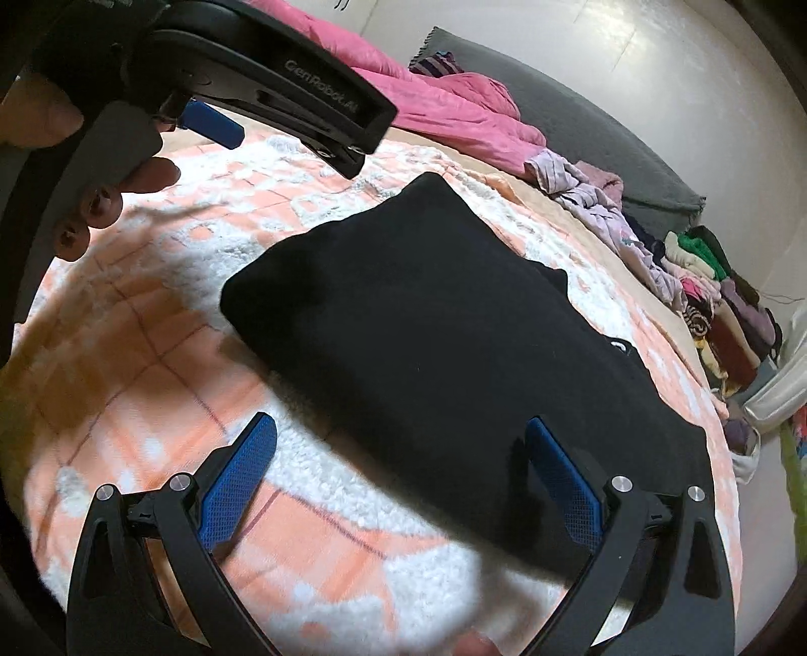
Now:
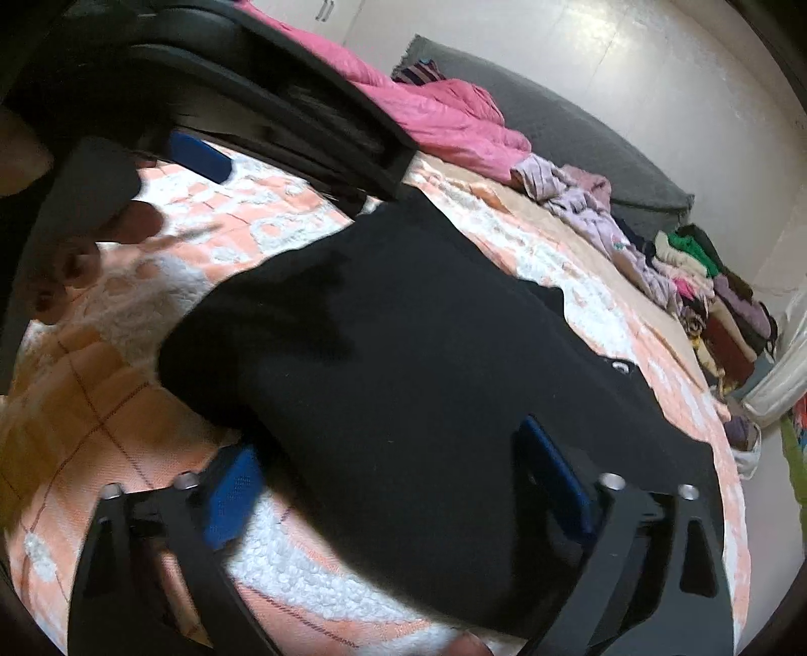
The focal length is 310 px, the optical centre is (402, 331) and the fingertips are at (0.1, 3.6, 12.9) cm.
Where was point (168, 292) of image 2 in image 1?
[223, 251]
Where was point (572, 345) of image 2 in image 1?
[574, 321]
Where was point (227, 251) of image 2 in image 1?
[273, 221]
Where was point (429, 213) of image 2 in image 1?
[449, 198]
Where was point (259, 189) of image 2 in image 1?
[294, 170]
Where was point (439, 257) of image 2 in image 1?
[459, 235]
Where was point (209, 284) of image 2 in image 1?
[260, 247]
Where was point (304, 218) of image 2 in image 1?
[338, 197]
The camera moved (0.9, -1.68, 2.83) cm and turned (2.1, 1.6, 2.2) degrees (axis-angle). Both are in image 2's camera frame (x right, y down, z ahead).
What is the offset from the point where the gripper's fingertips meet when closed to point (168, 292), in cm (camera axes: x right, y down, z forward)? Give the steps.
In image 1: (223, 251)
Lens distortion: too large to triangulate
Depth by eye: about 12.1 cm
Right of the camera: about -11.6 cm
Down from the camera: about -2.0 cm
From the fingertips = (right, down, depth) - fingertips = (-11.6, -2.0, 12.1) - (0.1, 3.6, 12.9) = (-11.7, -5.6, -0.8) cm
Between the fingers? no
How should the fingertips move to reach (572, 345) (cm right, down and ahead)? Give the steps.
In image 1: (574, 321)
Lens distortion: too large to triangulate
Depth by eye: about 20.2 cm
Right of the camera: about 12.4 cm
Down from the camera: about 1.0 cm
From the fingertips = (right, down, depth) - fingertips = (12.4, 1.0, 20.2) - (0.1, 3.6, 12.9) = (12.3, -2.6, 7.3) cm
Between the fingers? no
